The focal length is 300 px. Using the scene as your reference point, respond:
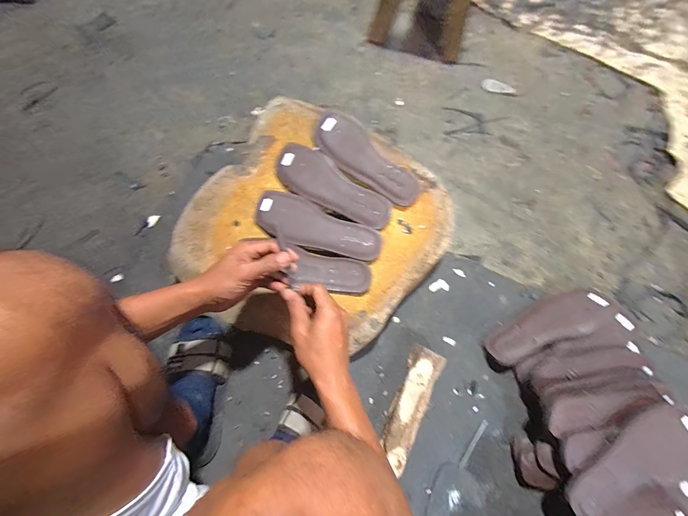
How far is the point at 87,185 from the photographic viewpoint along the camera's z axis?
0.690 m

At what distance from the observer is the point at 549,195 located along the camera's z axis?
0.689m

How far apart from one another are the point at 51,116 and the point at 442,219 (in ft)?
2.974

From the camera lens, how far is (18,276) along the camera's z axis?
188mm

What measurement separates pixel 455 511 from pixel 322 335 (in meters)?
0.440

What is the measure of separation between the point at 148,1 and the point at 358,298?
101.1 cm

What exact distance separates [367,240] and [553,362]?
40.2 cm

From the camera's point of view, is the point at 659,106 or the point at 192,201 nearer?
the point at 192,201

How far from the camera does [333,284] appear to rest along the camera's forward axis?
545 mm

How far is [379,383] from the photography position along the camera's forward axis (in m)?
0.584

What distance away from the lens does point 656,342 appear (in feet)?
1.986

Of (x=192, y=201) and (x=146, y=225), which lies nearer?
(x=192, y=201)

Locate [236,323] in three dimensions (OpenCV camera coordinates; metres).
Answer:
(-0.200, 0.122, 0.566)

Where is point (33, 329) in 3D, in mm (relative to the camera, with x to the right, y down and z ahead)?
(-175, 40, 171)

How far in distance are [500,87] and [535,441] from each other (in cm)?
77.7

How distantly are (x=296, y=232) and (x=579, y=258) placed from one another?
0.601 meters

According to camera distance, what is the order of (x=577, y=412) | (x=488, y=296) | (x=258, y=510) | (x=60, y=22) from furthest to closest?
(x=60, y=22)
(x=488, y=296)
(x=577, y=412)
(x=258, y=510)

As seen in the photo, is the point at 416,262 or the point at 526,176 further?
the point at 526,176

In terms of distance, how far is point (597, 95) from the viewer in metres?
0.755

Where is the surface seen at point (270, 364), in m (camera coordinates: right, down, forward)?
(-0.142, 0.206, 0.591)

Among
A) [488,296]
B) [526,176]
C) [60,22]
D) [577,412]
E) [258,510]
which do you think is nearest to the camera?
[258,510]

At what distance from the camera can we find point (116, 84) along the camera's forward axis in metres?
0.778

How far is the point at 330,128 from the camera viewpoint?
23.41 inches
